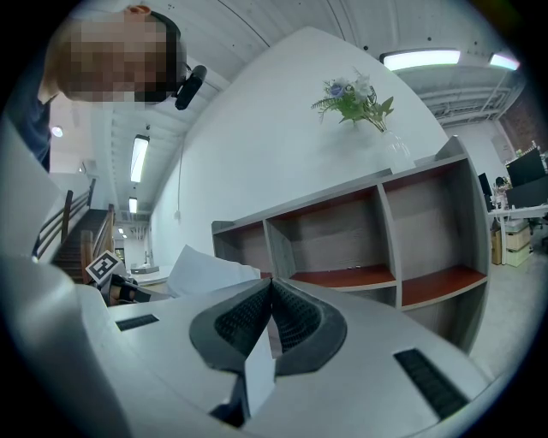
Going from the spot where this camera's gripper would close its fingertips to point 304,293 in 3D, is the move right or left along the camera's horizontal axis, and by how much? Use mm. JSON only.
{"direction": "right", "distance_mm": 27}

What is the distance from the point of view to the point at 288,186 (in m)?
0.500

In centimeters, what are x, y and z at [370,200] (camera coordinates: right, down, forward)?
(28.4, -4.9, 33.0)

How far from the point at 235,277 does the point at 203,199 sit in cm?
85.9

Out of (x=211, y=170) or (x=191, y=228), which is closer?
(x=211, y=170)

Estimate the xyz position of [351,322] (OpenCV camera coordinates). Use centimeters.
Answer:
(3.7, 5.1, 4.6)

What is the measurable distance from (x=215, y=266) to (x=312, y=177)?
40.8cm

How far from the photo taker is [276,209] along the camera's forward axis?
0.516 metres

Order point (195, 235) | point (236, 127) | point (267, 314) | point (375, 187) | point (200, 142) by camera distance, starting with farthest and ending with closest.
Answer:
1. point (200, 142)
2. point (195, 235)
3. point (236, 127)
4. point (375, 187)
5. point (267, 314)

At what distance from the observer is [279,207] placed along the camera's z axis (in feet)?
1.670

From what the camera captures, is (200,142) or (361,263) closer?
(361,263)

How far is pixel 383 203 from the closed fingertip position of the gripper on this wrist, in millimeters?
269

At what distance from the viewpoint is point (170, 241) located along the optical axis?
147.8 cm

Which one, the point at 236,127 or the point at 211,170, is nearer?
the point at 236,127

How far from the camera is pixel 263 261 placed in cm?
55.0

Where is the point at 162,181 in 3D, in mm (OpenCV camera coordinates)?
(-2425, -771, 2246)

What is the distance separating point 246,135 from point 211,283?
754 millimetres

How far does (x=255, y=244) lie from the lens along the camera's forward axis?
0.579 metres

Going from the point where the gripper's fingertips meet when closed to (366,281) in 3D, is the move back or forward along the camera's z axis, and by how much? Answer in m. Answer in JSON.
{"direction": "forward", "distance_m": 0.133}

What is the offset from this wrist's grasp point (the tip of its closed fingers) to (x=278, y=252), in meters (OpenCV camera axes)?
(0.022, 0.059, 0.292)

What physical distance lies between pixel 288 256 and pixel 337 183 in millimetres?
298

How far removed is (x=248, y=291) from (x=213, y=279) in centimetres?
19.0

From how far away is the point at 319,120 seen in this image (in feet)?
1.404

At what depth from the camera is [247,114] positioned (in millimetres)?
690

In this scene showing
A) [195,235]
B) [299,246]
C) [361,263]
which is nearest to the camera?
[361,263]

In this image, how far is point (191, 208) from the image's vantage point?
3.442 feet

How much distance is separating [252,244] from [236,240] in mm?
106
